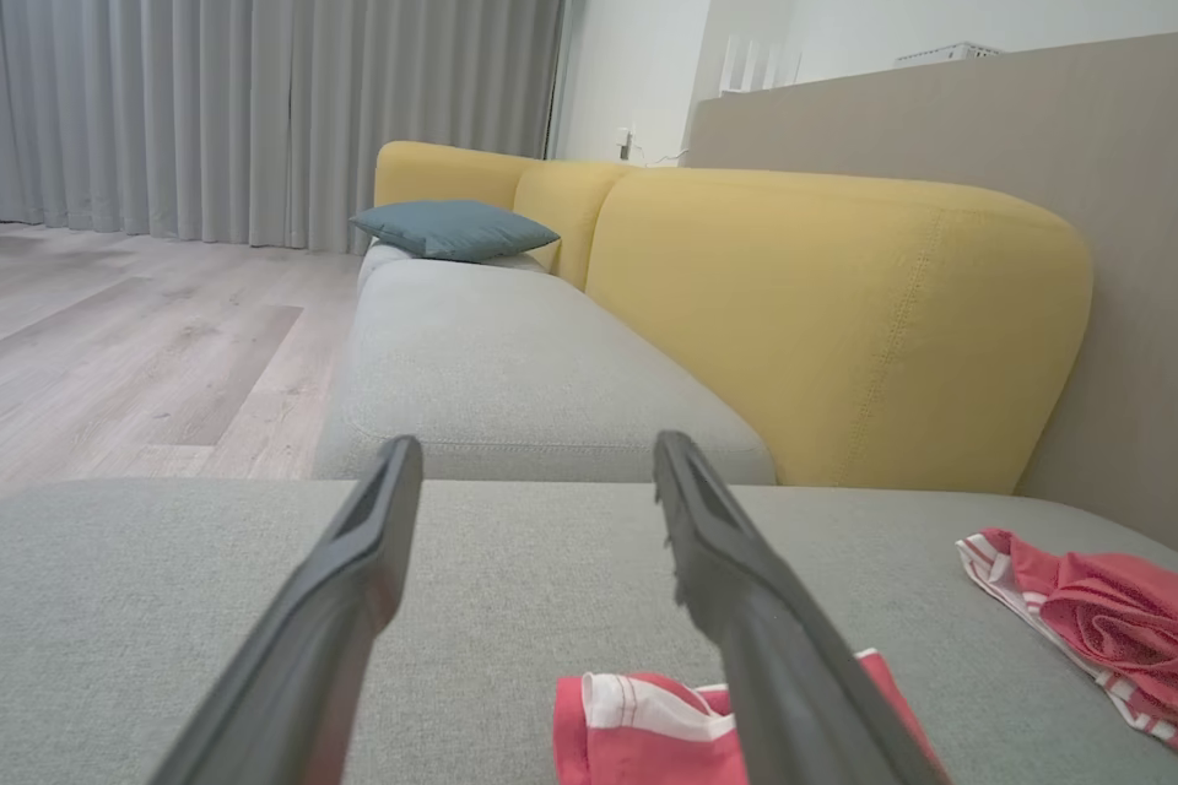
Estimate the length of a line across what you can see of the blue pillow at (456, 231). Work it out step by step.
Real size ~ 57.5 cm
Edge pixels: (363, 231), (551, 231)
Size in the image = 551 - 363 = 188 px
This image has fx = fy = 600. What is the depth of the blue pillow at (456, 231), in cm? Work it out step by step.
Distance from the camera = focal length * real size / size in the image = 600 * 57.5 / 188 = 183.5 cm
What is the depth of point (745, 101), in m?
1.55
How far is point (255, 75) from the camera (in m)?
3.19
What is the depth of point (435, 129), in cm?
348.8
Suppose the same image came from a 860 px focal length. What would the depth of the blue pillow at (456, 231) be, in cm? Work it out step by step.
Distance from the camera = focal length * real size / size in the image = 860 * 57.5 / 188 = 263.0 cm
